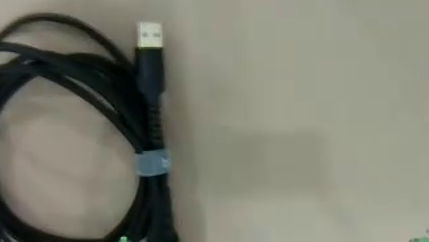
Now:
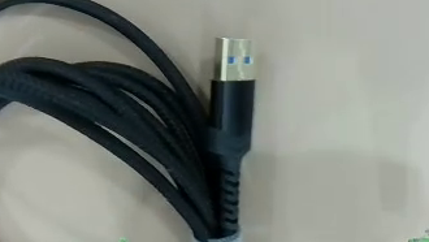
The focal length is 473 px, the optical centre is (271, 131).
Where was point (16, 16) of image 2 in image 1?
[22, 34]
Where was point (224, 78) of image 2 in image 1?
[141, 45]
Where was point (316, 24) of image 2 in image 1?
[199, 12]
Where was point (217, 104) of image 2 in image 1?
[139, 62]
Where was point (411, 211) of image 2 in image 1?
[286, 130]
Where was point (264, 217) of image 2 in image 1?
[185, 146]
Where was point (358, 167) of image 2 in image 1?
[241, 101]
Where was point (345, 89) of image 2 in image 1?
[223, 50]
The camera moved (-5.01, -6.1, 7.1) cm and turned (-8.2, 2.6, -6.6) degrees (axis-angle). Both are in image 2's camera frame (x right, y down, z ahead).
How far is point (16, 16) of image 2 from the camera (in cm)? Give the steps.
In image 1: (22, 34)
Lens distortion: too large to triangulate
Depth by eye: about 14.1 cm
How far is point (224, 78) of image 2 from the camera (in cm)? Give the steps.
In image 1: (141, 45)
Lens distortion: too large to triangulate
Depth by eye: about 13.3 cm
